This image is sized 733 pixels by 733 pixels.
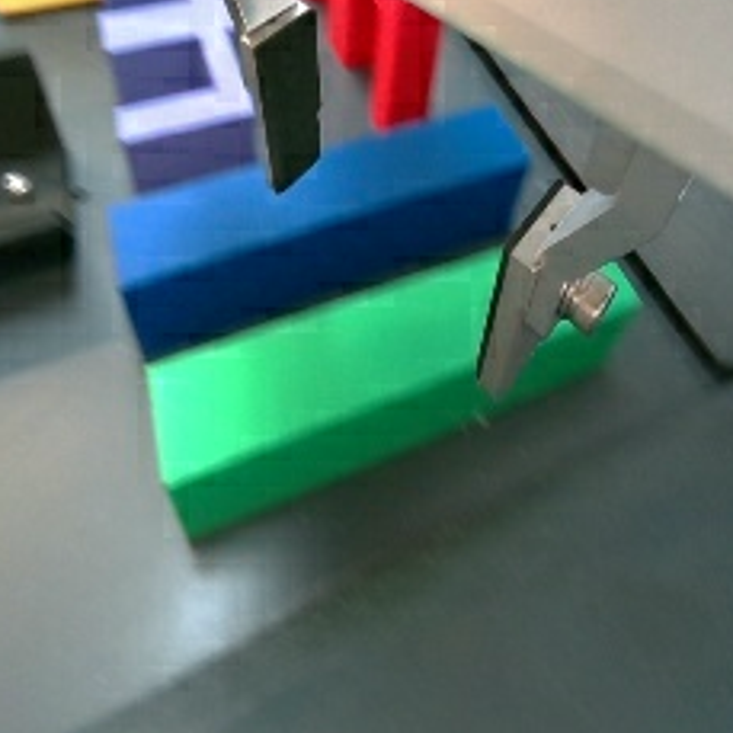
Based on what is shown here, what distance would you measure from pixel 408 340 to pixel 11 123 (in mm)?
225

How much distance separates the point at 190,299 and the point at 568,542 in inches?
6.47

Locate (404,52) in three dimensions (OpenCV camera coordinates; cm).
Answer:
(2.1, -13.0, 27.2)

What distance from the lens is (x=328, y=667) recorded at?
14.9 centimetres

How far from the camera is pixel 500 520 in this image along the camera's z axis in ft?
0.619

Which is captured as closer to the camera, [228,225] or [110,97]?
[228,225]

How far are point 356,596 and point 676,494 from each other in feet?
0.379

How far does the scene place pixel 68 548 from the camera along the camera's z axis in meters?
0.185

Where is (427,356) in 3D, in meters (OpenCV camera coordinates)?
(0.023, -0.003, 0.193)

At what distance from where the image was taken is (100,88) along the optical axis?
1.006 ft

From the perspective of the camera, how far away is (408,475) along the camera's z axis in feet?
0.692

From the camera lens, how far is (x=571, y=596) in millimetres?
148

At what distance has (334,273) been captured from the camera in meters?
0.242

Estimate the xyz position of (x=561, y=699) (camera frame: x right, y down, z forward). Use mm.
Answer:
(49, 63, 127)

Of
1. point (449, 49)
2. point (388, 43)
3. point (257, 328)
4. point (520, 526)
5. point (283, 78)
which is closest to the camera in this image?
point (283, 78)

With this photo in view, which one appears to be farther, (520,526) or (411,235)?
(411,235)

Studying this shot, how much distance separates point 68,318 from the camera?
230mm

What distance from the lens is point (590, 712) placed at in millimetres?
126

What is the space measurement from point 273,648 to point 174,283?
115mm

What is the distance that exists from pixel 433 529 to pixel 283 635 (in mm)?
67

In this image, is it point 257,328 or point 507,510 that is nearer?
point 507,510

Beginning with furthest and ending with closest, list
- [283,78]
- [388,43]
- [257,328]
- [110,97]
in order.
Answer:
[110,97], [388,43], [257,328], [283,78]

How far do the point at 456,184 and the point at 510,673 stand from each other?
0.166 metres
